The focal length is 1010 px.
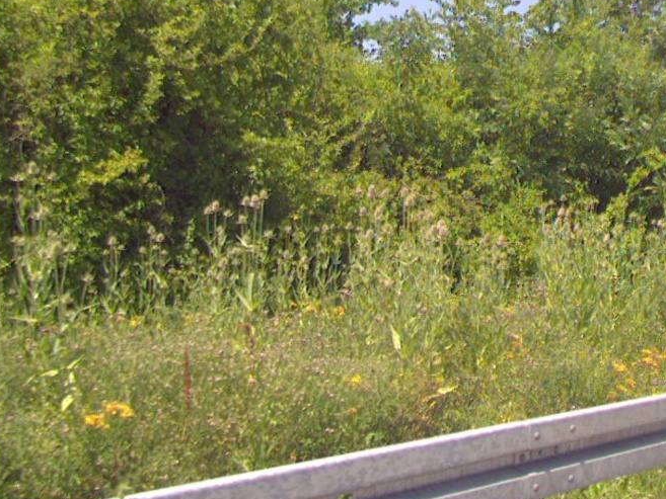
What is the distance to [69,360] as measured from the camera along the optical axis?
577 centimetres

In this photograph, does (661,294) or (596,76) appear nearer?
(661,294)

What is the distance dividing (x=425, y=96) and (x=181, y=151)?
573 centimetres

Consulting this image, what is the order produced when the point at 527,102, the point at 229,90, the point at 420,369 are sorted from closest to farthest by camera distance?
the point at 420,369
the point at 229,90
the point at 527,102

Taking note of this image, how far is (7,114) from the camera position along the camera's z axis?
465 inches

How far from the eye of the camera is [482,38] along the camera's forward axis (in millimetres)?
18448

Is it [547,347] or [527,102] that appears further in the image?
[527,102]

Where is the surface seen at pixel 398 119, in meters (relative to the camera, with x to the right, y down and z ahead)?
(1.09, -2.05, 16.39)

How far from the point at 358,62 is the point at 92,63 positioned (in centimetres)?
695

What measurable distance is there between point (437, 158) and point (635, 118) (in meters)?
3.77

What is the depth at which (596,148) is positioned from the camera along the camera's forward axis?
18306mm

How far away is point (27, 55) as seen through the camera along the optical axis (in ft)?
36.5

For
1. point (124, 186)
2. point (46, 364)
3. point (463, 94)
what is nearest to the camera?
point (46, 364)

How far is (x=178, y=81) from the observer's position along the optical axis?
12423 millimetres

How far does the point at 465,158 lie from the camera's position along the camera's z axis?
17.2m

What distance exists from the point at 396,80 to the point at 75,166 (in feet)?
22.6

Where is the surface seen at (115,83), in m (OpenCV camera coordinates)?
(-2.91, -2.15, 13.52)

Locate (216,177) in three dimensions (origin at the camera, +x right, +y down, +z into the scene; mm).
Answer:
(-1504, -910, 13159)

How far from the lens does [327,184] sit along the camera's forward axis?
12491 mm

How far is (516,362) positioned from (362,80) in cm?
1212

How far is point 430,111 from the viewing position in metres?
17.6

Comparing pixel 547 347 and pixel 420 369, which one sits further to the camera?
pixel 420 369

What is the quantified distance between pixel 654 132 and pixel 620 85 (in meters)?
1.38
